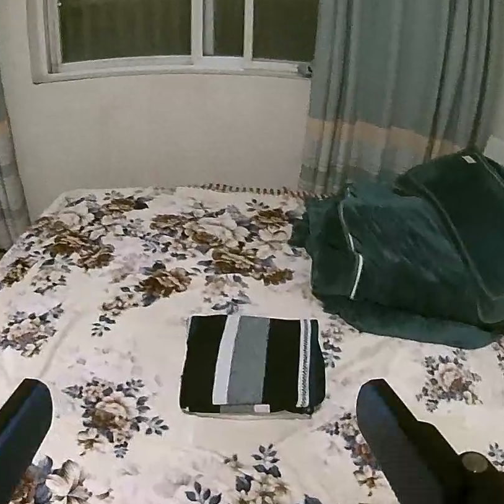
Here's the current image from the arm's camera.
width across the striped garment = 29.8 cm
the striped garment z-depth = 78.3 cm
